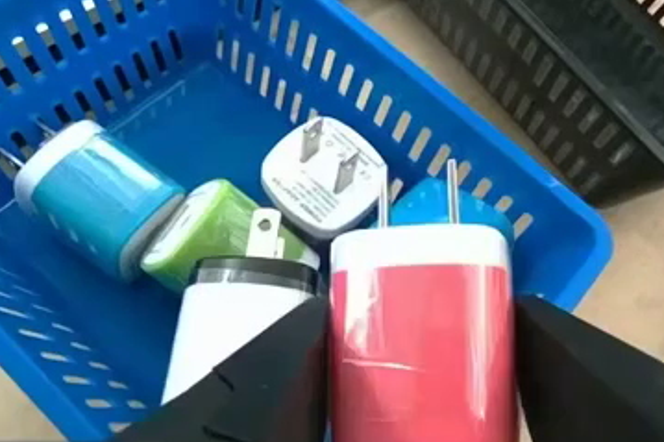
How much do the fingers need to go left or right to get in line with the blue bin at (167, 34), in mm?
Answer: left: 73 mm
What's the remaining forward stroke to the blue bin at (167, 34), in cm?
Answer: 9.5 cm
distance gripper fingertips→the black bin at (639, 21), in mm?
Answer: 198 mm
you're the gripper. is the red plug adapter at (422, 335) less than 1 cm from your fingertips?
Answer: no
